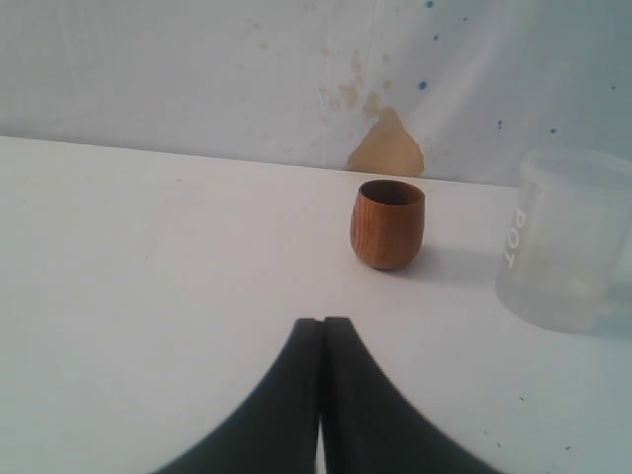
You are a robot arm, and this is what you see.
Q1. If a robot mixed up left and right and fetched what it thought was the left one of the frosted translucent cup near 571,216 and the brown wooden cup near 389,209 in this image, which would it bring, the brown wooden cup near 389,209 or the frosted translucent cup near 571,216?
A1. the frosted translucent cup

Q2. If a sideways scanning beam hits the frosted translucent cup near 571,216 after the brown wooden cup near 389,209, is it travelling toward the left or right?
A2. right

